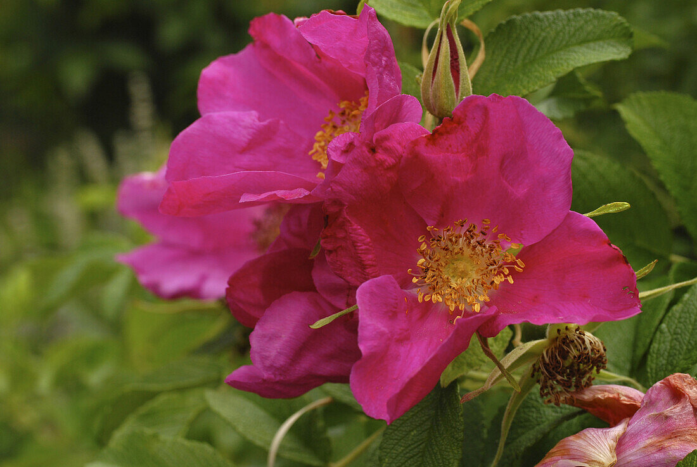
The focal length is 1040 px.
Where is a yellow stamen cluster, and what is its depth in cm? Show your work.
Location: (462, 265)
Edge pixels: (412, 280), (518, 246)
Size in the image = √((518 − 412)² + (280 − 246)²) = 111 px
Physical size ≈ 2.9 cm
Depth = focal length × physical size ÷ size in the image = 1040 × 2.9 ÷ 111 = 27.2 cm
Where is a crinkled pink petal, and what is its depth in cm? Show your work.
Location: (492, 169)
Edge pixels: (403, 162), (570, 175)
Size in the image = √((570 − 403)² + (175 − 162)²) = 168 px
Physical size ≈ 4.0 cm
Depth = focal length × physical size ÷ size in the image = 1040 × 4.0 ÷ 168 = 24.8 cm
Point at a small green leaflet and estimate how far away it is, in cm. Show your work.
Location: (549, 48)
Edge pixels: (476, 73), (627, 25)
Size in the image = √((627 − 476)² + (73 − 25)²) = 158 px
Physical size ≈ 4.5 cm
Depth = focal length × physical size ÷ size in the image = 1040 × 4.5 ÷ 158 = 29.6 cm
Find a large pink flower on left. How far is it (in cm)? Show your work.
Location: (281, 112)
Edge pixels: (162, 210), (382, 26)
Size in the image = √((382 − 162)² + (210 − 26)²) = 287 px
Physical size ≈ 7.8 cm
Depth = focal length × physical size ÷ size in the image = 1040 × 7.8 ÷ 287 = 28.3 cm
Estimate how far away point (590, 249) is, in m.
0.24
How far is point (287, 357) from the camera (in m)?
0.26
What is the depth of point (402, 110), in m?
0.25
